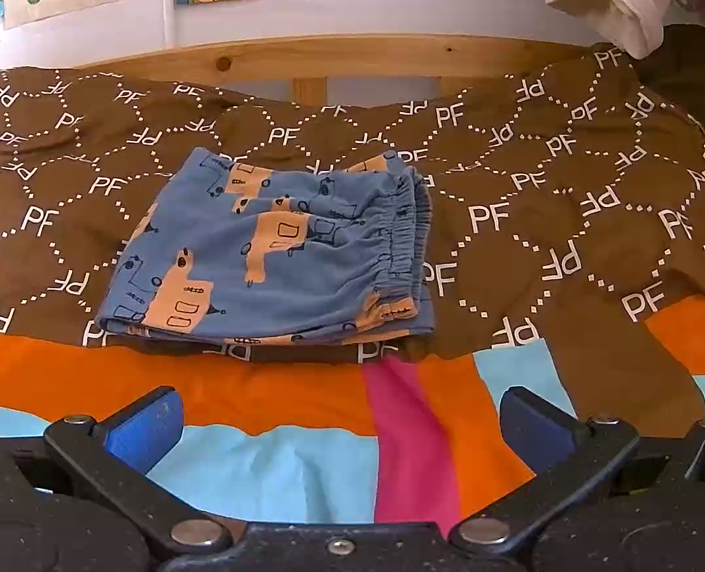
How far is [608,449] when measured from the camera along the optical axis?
7.6 centimetres

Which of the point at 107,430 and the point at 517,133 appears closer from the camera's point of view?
the point at 107,430

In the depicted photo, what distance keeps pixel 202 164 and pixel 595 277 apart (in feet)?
1.083

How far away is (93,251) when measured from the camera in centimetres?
37.5

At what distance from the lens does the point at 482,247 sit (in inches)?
13.78

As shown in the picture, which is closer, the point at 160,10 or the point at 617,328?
the point at 617,328

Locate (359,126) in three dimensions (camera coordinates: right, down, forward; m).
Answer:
(0.008, -0.183, 0.542)

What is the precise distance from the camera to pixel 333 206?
35.0 centimetres

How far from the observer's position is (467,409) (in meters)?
0.246

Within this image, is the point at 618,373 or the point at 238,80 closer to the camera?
the point at 618,373

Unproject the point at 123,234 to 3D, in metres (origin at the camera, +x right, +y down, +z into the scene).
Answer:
(-0.194, -0.043, 0.382)

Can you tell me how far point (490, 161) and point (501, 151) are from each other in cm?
2.6

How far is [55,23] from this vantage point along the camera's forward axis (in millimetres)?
566

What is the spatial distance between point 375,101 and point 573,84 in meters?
0.247

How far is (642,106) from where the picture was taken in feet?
1.200

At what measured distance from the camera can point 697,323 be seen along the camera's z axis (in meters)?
0.259

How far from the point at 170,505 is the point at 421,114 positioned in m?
0.522

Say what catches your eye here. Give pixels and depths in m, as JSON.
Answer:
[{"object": "brown blanket", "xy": [8, 215], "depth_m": 0.349}, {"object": "pants", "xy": [271, 257], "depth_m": 0.328}]
